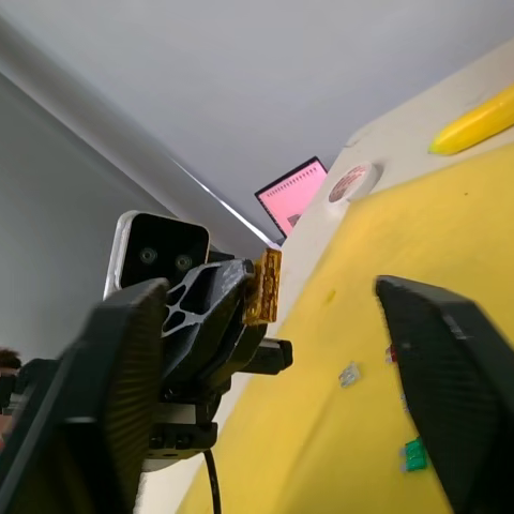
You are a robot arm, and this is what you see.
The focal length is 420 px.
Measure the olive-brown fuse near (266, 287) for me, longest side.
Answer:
Somewhere around 21 mm.
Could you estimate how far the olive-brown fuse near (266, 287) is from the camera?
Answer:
It's about 115 mm away.
